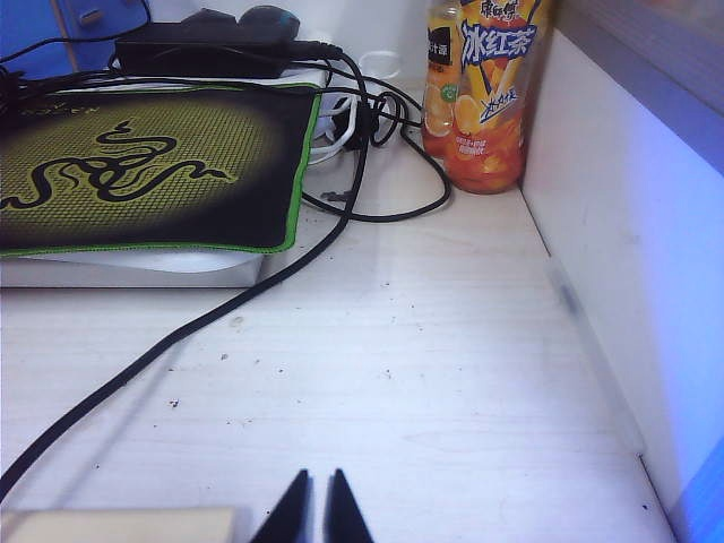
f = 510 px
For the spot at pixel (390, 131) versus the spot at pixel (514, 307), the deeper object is the spot at pixel (390, 131).
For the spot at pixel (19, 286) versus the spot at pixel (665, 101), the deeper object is the spot at pixel (19, 286).
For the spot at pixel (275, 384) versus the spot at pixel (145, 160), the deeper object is the spot at pixel (145, 160).
